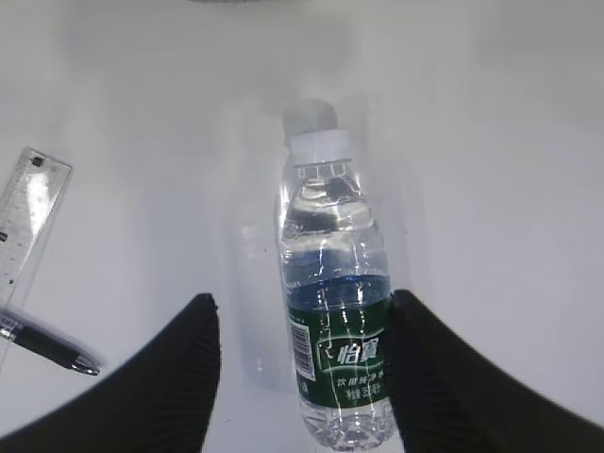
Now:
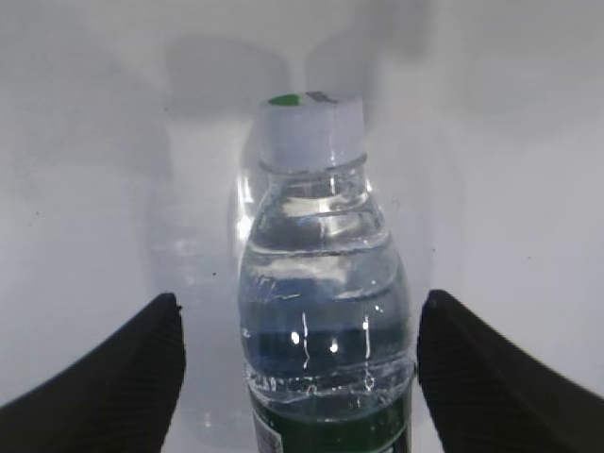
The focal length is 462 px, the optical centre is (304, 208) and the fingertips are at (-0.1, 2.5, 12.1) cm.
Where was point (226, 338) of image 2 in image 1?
[271, 297]
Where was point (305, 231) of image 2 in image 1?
[317, 198]
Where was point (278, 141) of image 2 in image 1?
[303, 149]
